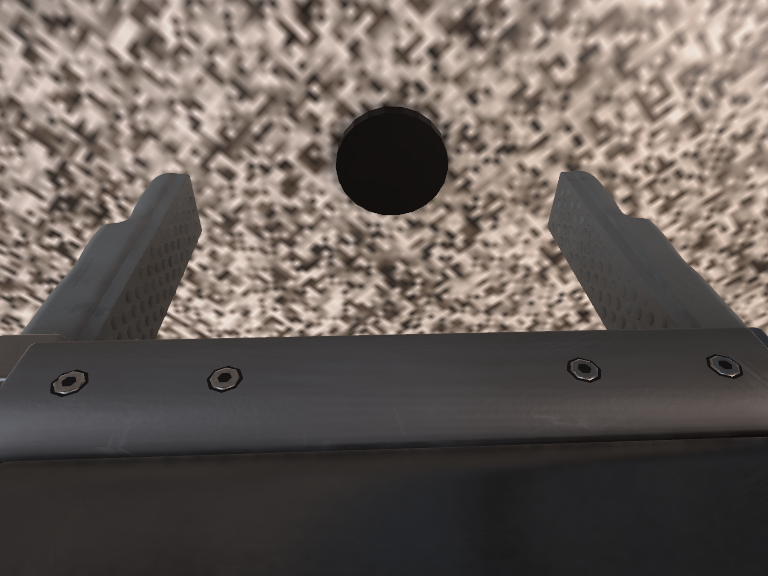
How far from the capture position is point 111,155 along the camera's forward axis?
262mm

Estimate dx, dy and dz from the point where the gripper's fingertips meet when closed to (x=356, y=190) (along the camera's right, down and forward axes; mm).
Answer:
(-12, -23, 105)

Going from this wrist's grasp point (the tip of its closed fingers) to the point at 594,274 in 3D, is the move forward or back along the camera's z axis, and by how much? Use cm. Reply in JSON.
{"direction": "back", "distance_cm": 2.6}

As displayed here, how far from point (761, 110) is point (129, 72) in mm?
297

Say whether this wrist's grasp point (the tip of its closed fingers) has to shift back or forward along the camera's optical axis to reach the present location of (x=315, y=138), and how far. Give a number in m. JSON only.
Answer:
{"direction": "forward", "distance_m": 0.095}

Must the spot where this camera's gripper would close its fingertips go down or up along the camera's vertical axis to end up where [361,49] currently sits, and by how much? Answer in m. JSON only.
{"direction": "up", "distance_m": 0.079}

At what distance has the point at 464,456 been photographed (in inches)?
2.44

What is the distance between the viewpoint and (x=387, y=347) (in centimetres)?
7.7

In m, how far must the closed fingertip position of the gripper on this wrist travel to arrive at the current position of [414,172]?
0.105

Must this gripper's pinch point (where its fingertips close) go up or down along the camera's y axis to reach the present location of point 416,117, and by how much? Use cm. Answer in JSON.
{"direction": "up", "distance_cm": 5.2}

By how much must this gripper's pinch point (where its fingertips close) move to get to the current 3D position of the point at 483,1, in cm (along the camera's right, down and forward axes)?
(4.4, -9.3, 5.6)

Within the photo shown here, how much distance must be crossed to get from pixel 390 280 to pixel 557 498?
0.261m

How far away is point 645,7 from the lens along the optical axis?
21.9 centimetres

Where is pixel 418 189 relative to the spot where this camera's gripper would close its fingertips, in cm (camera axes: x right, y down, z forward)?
(2.0, -2.4, 10.5)

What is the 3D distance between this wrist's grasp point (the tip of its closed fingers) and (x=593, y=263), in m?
0.066

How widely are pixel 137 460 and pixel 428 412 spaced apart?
36mm

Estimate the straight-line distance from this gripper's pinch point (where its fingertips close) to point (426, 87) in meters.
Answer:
0.105

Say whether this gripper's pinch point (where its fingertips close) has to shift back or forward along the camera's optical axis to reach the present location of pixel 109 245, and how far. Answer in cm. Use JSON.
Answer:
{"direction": "back", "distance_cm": 4.2}

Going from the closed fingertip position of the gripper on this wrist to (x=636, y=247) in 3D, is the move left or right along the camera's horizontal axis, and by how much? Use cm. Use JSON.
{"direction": "right", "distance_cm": 6.2}

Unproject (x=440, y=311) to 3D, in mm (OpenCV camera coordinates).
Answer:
(36, 15, 333)
